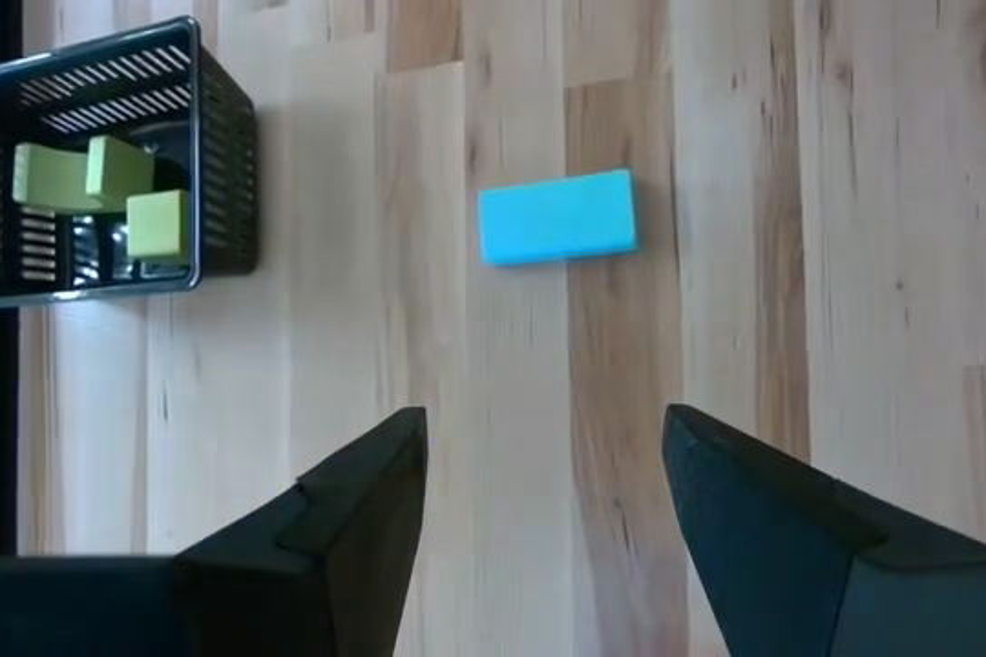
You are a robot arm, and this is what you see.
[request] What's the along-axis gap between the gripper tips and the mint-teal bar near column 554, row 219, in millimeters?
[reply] 134 mm
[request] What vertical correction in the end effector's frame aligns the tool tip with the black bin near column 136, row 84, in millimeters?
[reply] Up 72 mm
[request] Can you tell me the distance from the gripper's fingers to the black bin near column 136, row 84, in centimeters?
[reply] 28.3 cm
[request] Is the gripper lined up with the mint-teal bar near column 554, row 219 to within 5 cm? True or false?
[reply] True
